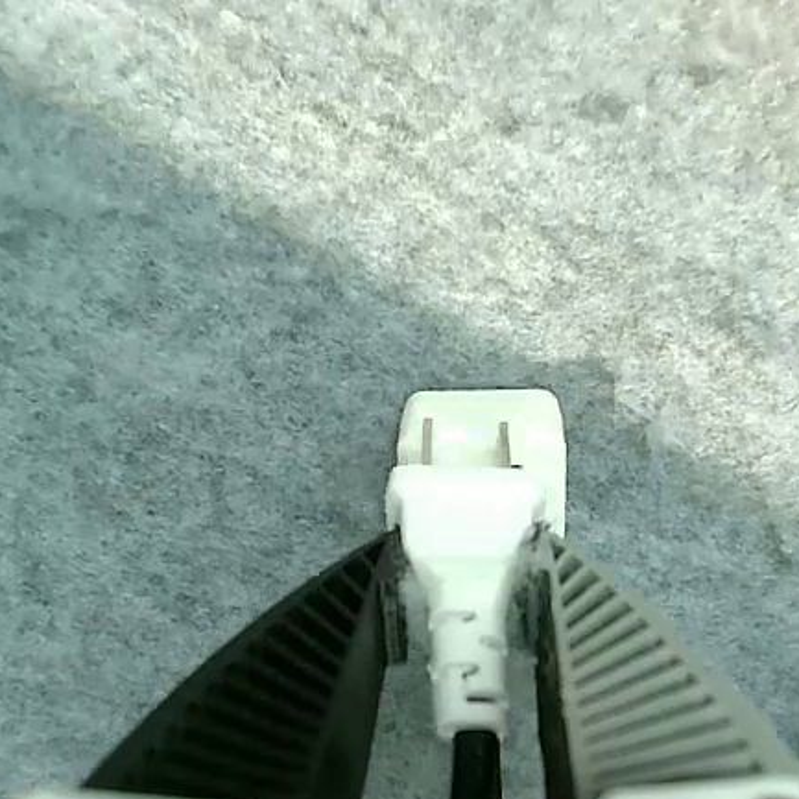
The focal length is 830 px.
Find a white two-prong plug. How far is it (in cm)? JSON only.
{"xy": [477, 478], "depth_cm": 13.1}
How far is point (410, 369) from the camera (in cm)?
15.6
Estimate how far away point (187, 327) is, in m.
0.155
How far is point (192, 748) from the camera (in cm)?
8.7
